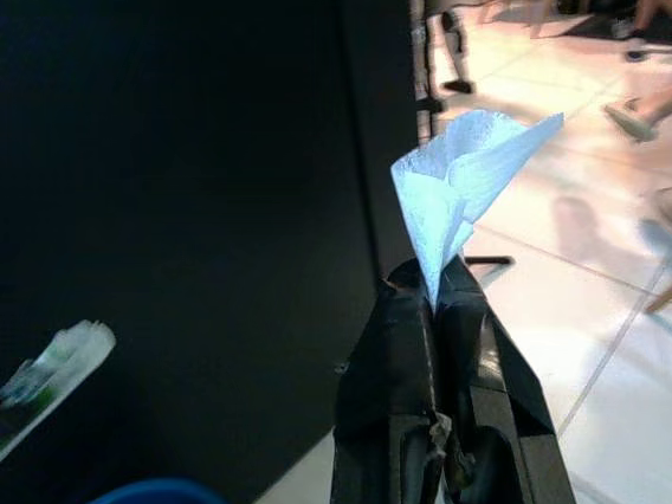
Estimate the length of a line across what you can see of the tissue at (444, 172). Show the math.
Real size ≈ 2.1 cm
Edges: (412, 150), (490, 205)
Size in the image = √((490 - 412)² + (205 - 150)²) = 95 px
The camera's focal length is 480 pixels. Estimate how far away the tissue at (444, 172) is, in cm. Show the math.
Depth = focal length × real size / size in the image = 480 × 2.1 / 95 = 10.6 cm
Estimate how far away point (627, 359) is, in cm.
94.4
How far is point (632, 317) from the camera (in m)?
1.023
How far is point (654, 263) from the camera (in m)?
1.143
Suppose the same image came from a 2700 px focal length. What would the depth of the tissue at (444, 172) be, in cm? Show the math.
Depth = focal length × real size / size in the image = 2700 × 2.1 / 95 = 59.7 cm
